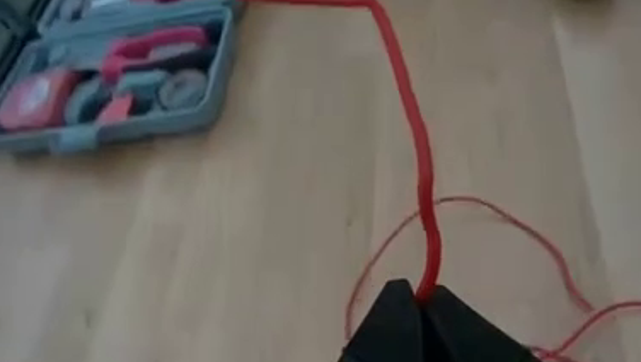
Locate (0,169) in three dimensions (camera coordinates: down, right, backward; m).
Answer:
(-0.008, -0.261, -0.479)

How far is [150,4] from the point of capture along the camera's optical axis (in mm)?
531

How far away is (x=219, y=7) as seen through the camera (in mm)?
487

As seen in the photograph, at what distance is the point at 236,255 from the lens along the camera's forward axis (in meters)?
0.357

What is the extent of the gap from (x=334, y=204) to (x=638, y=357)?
0.194 m

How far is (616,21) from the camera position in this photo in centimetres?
38.4

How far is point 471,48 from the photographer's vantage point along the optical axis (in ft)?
1.339

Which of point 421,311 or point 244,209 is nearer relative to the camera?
point 421,311

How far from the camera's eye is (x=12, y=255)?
0.415 meters

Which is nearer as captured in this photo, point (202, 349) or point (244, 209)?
point (202, 349)

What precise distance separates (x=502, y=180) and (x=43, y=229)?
0.328 meters

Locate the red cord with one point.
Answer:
(416,127)

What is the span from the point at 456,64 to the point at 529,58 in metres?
0.052

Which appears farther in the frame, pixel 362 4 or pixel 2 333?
pixel 362 4

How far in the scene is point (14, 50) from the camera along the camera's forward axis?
54.7cm

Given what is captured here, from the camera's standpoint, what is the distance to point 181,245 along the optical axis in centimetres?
37.4

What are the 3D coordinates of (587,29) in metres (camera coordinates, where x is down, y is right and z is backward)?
(-0.109, 0.192, -0.387)

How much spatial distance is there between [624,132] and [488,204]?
0.098 metres
